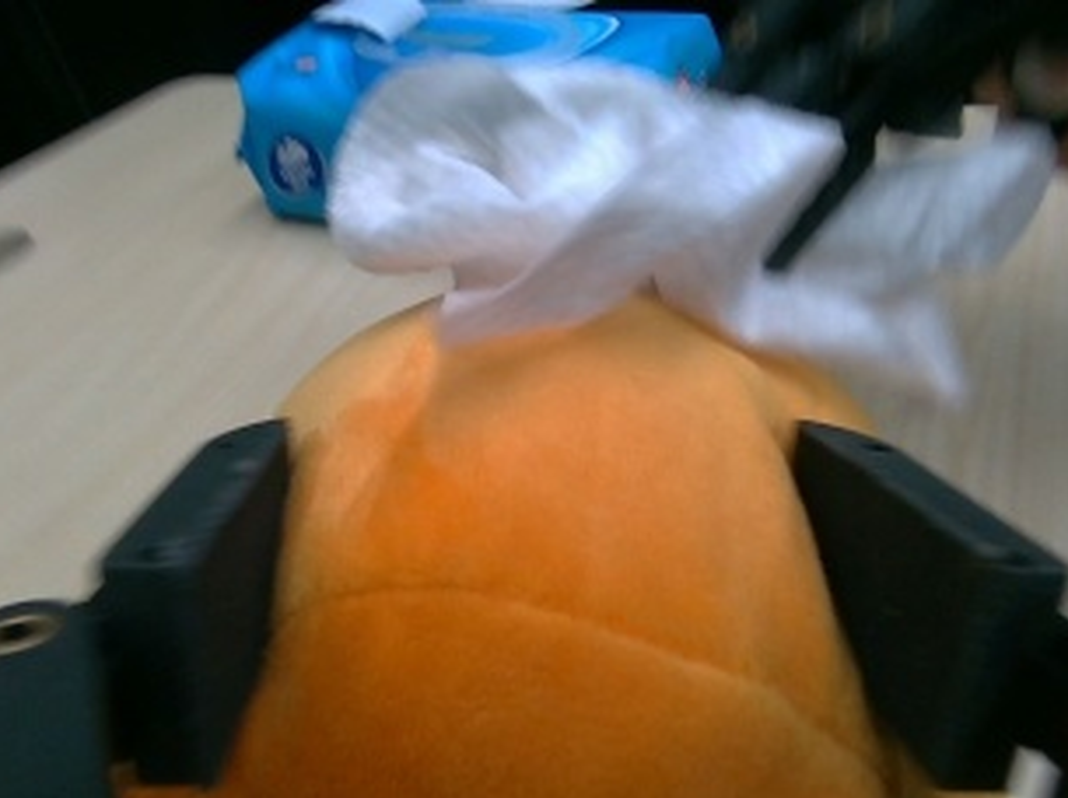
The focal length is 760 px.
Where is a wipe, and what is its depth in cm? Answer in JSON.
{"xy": [590, 183], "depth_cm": 10.8}
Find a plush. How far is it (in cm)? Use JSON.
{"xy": [562, 670], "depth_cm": 7.0}
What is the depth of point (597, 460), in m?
0.08
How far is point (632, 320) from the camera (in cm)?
11.6
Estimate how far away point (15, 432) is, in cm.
28.0
